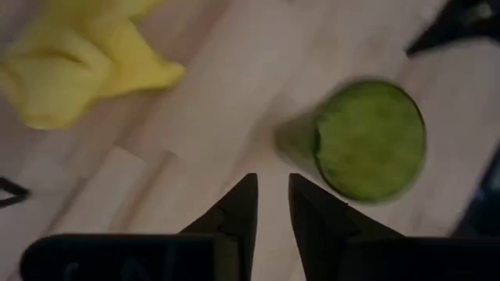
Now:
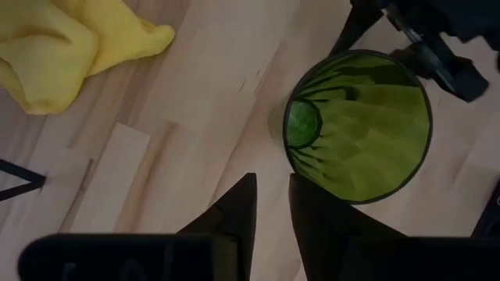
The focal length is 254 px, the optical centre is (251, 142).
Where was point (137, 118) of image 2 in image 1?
[136, 143]
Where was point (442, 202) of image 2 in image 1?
hidden
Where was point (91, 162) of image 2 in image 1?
[83, 181]
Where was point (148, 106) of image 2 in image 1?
[148, 133]
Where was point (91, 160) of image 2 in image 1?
[83, 179]
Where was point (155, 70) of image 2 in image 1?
[161, 101]
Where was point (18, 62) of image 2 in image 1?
[30, 77]
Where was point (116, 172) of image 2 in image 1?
[106, 194]
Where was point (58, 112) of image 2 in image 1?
[57, 128]
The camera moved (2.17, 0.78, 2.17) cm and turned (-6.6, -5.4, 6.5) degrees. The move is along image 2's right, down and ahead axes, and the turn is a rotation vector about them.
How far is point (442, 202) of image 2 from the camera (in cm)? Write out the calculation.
Match in image 1: hidden, so can't triangulate
Depth by eye ≈ 35.8 cm
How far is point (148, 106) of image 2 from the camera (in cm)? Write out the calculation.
Match in image 1: (148, 133)
Lens distortion: small
Corrected for the turn = (148, 133) rotated by (6.6, 5.4, -6.5) degrees = (172, 114)
Shift in x = 172 - 148 = 24 px
Pixels from centre = 172 - 251 = -79 px
Depth = (focal length · move right - pixels from centre · move ahead) / shift = (254 · 2.17 - (-79) · 2.17) / 24 = (551.18 - (-171.43)) / 24 = 722.61 / 24 = 30.1 cm
